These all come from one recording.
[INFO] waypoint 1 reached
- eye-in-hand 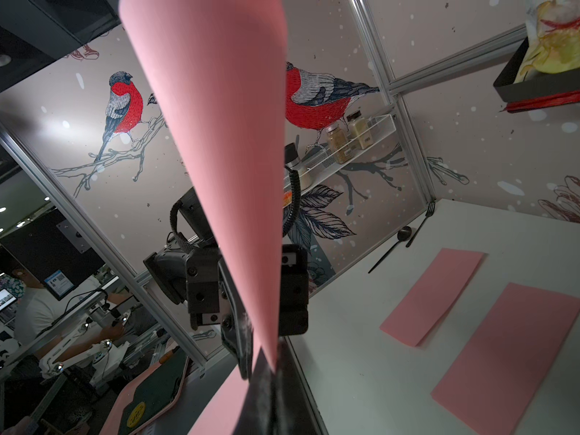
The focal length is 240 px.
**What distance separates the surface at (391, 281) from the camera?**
approximately 739 mm

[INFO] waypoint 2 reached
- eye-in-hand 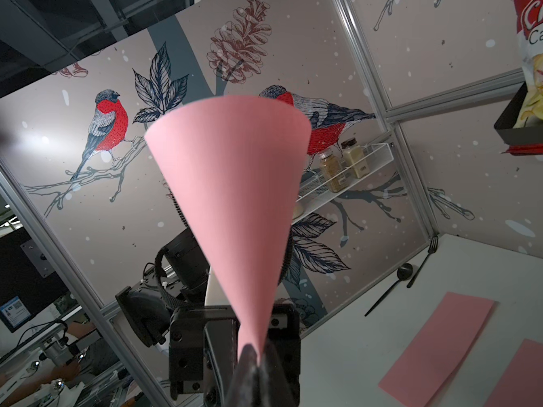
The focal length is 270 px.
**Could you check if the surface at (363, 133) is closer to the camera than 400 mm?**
no

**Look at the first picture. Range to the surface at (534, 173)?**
approximately 666 mm

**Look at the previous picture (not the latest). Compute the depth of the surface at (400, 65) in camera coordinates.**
approximately 792 mm

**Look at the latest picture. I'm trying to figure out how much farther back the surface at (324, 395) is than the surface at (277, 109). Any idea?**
approximately 548 mm

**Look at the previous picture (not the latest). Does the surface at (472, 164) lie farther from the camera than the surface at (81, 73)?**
yes

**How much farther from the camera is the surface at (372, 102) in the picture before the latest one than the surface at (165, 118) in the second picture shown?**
777 mm

